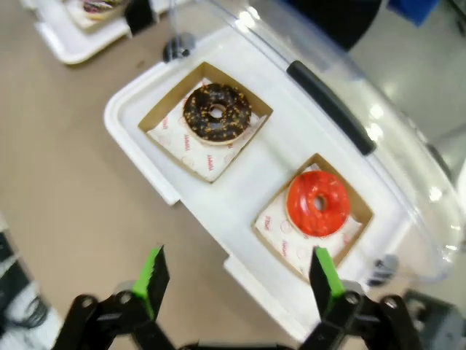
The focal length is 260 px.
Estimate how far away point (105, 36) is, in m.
0.370
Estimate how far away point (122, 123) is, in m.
0.348
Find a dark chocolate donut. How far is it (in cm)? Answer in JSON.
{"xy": [227, 127], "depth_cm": 34.1}
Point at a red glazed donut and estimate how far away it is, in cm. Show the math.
Position in the image: (313, 189)
Edges: (318, 170), (318, 236)
Span in the image = 236 - 170 = 66 px
Real span ≈ 8.8 cm
Depth = focal length * real span / span in the image = 260 * 8.8 / 66 = 34.7 cm
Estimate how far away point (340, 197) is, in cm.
33.9
